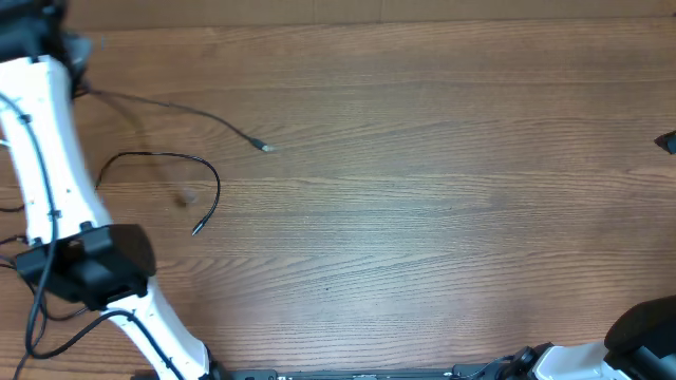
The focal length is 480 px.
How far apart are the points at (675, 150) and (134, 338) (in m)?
0.735
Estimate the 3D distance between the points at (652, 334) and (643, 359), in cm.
3.7
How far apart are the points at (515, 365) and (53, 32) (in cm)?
73.1
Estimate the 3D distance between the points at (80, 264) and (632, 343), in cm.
55.5
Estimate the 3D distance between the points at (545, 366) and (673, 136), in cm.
35.0
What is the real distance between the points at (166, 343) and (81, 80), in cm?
36.9
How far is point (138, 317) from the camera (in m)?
0.565
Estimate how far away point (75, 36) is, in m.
0.643
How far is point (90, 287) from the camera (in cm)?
51.6
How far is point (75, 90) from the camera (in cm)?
64.3
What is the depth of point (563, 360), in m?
0.622
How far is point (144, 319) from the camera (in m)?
0.570
